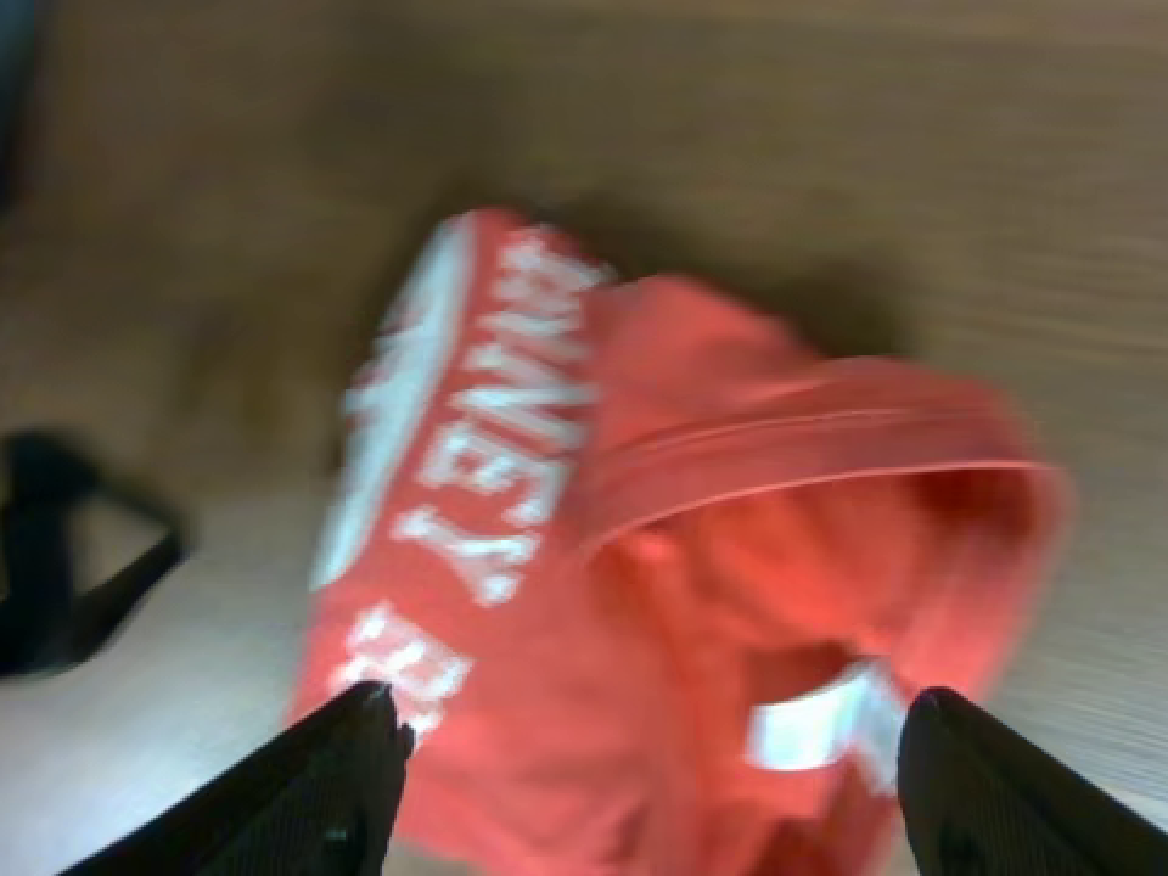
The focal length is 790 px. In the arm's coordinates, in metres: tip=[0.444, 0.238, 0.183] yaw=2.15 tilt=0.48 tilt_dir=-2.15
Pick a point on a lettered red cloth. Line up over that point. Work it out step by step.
Lettered red cloth: at (687, 536)
Where the gripper would land: (749, 559)
Gap right in the picture ≈ -0.018 m
Gap up in the picture ≈ 0.007 m
Picture right, in the arm's axes = (cos(yaw), sin(yaw)) = (cos(2.15), sin(2.15)) = (-0.547, 0.837)
Picture up, in the arm's axes = (-sin(yaw), cos(yaw)) = (-0.837, -0.547)
Move = gap right · picture right + gap up · picture up = -0.018 · (-0.547, 0.837) + 0.007 · (-0.837, -0.547) = (0.004, -0.019) m
Target = tip + move = (0.444, 0.238) + (0.004, -0.019) = (0.448, 0.219) m
Distance to move = √(0.004² + (-0.019)²) = 0.019 m
Lined up before the move (within 0.02 m)? 0.019 < 0.02, so yes
